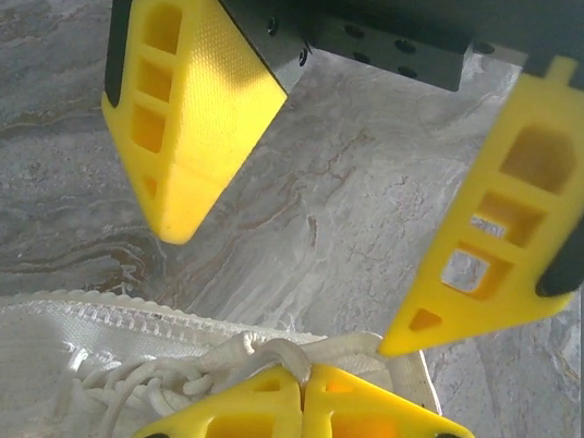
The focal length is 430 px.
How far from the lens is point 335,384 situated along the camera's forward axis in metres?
0.08

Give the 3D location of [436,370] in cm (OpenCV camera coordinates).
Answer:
(8.7, 9.1, 25.2)

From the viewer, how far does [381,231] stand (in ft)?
0.99

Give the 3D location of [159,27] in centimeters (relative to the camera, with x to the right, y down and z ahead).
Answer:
(-3.1, -4.5, 10.1)

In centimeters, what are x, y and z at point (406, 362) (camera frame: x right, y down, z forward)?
(3.7, 4.6, 13.6)

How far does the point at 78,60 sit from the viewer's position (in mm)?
335

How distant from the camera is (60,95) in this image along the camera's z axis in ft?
1.03

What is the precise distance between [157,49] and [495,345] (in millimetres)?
263

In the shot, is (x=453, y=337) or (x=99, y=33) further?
(x=99, y=33)

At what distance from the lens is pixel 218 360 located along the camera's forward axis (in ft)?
0.55

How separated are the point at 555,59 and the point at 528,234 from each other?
0.097 ft

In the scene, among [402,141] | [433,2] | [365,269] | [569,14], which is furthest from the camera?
[402,141]

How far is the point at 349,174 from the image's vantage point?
324 millimetres

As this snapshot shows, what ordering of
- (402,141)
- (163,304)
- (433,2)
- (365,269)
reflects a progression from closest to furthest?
(433,2) → (163,304) → (365,269) → (402,141)

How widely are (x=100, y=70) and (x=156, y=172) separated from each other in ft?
0.91

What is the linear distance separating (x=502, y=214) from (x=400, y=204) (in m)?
0.24

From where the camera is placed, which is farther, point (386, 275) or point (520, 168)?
point (386, 275)

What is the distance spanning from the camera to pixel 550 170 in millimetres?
76

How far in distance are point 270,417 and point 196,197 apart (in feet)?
0.22

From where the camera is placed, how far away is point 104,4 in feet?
1.24

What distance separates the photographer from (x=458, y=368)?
10.07 inches

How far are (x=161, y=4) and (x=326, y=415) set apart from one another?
0.299 feet
